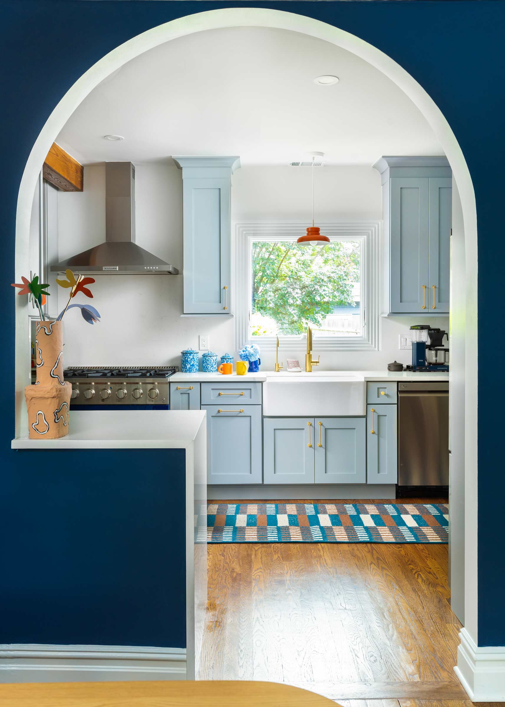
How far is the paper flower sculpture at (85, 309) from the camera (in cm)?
182.4
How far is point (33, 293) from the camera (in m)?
1.775
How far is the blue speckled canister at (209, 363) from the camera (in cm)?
416.4
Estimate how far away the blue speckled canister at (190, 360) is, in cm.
416.0
